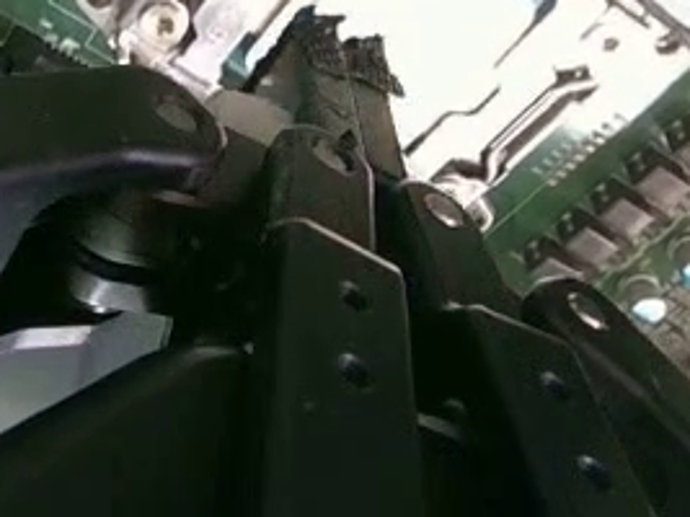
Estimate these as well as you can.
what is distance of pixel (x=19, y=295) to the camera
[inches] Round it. Roughly 4 inches from the viewpoint.
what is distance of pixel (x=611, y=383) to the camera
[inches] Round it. Roughly 4 inches from the viewpoint.
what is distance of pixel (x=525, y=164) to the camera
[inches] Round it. Roughly 9 inches from the viewpoint.
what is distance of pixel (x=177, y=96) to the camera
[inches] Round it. Roughly 4 inches from the viewpoint.
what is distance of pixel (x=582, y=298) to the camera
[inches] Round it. Roughly 5 inches from the viewpoint.
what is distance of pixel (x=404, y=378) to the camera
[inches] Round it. Roughly 3 inches from the viewpoint.
